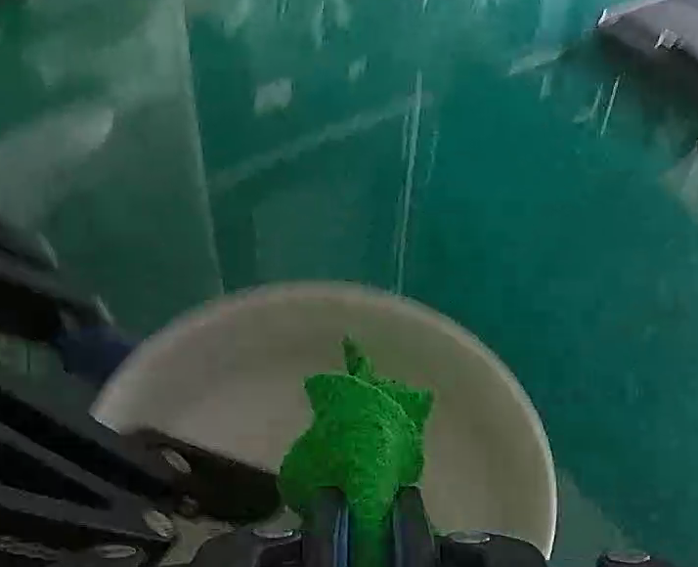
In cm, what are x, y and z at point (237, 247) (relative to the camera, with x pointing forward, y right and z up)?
(29.3, -4.5, 1.5)

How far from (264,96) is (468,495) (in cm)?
25.9

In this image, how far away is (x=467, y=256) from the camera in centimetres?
29.0

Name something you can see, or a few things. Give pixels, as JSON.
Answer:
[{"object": "single white bowl", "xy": [502, 392]}]

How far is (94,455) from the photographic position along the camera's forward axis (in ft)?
0.476

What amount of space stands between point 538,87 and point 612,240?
116mm

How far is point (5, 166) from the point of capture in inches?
13.12

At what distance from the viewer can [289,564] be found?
0.097 meters

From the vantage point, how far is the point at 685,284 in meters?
0.280

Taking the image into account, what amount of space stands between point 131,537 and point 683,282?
0.241 metres

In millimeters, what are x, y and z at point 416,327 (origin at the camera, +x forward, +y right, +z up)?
(173, 16, -10)

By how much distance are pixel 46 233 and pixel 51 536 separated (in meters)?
0.211

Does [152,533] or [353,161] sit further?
[353,161]

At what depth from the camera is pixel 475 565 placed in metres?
0.095

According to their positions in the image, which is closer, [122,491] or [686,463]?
[122,491]

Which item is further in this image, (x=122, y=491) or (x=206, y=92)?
(x=206, y=92)

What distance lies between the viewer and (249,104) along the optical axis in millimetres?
360

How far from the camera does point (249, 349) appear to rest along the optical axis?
192 mm
